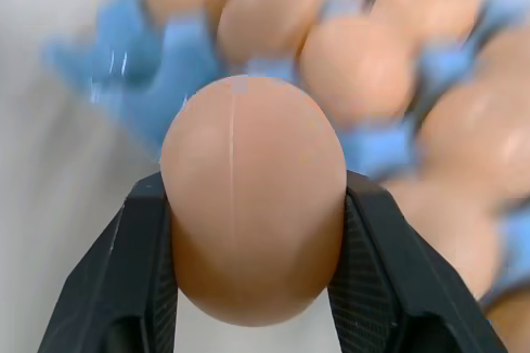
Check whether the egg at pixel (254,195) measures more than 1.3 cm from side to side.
yes

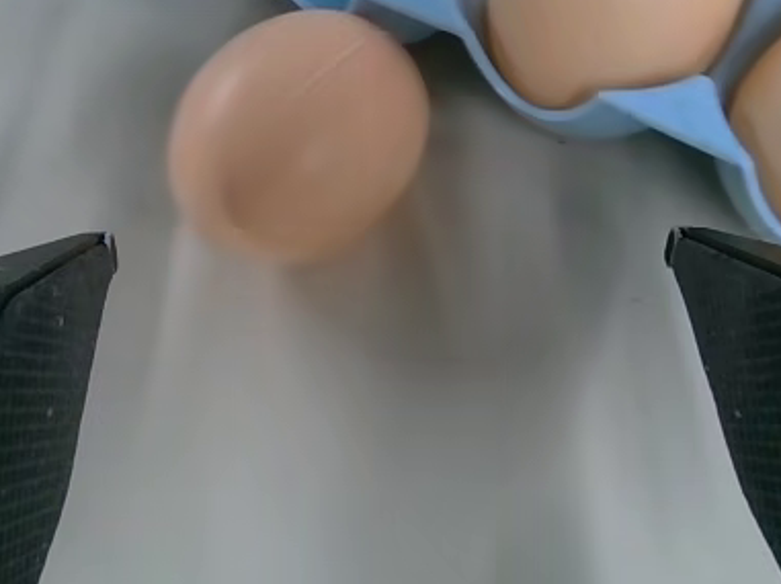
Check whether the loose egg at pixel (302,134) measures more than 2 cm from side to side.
yes

